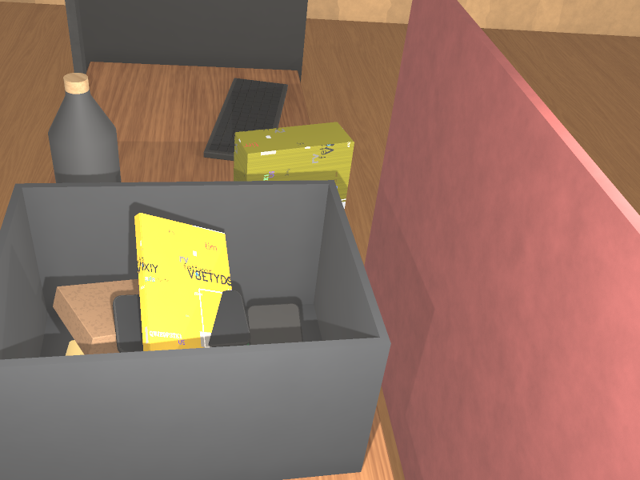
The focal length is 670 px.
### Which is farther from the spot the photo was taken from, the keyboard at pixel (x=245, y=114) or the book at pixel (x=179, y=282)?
The keyboard, by depth.

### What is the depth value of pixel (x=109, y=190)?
Roughly 84.3 cm.

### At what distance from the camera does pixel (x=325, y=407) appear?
Depth: 71.6 cm.

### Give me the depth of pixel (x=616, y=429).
82.1 cm from the camera.

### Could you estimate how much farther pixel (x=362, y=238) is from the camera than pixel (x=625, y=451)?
It's 170.5 cm farther away.

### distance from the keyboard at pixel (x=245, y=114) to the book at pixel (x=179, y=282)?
About 75.3 cm.

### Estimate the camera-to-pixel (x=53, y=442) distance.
Looks like 67.5 cm.

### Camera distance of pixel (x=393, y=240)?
Its depth is about 183.0 cm.

